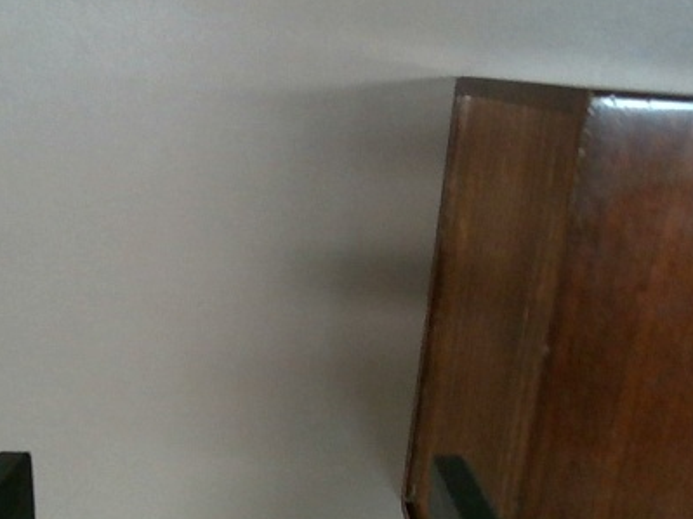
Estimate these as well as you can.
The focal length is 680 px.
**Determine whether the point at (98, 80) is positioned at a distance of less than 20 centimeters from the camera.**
no

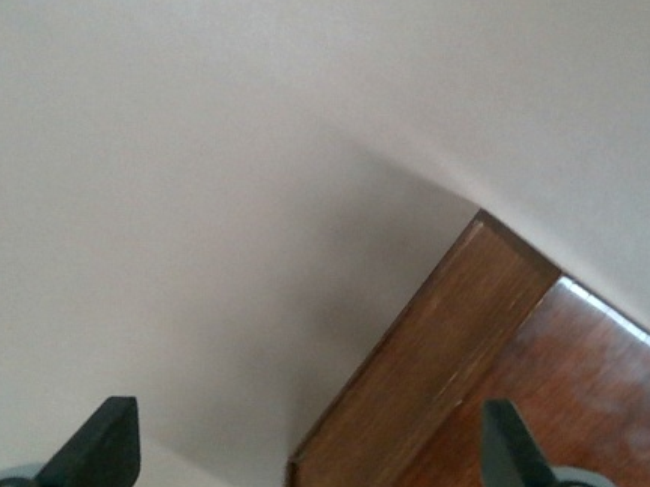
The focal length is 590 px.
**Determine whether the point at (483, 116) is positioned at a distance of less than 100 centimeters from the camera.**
yes

